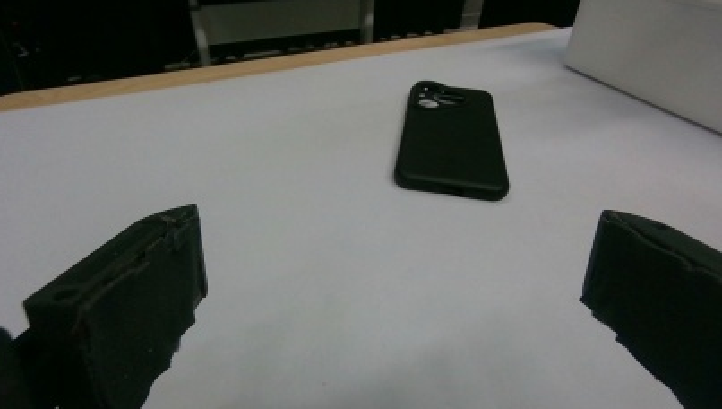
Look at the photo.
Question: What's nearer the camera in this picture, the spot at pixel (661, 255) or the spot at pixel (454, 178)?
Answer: spot at pixel (661, 255)

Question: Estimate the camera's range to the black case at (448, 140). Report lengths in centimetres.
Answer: 29.7

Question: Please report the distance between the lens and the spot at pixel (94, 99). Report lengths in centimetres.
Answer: 34.6

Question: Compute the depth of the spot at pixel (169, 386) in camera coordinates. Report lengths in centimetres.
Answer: 15.5

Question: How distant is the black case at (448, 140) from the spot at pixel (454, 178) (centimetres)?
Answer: 4.8

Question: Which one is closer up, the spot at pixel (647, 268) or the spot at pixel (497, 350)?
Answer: spot at pixel (647, 268)

